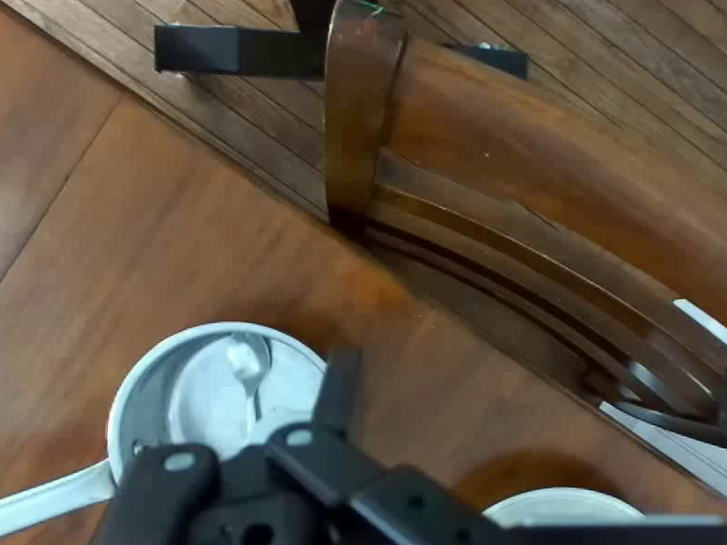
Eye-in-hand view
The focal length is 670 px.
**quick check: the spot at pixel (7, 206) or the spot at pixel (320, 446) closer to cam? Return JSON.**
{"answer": "spot at pixel (320, 446)"}

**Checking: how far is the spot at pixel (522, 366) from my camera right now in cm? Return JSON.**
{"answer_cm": 50.9}

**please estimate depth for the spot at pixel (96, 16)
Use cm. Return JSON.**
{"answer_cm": 136.8}

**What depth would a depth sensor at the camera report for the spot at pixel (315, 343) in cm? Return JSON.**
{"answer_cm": 51.1}

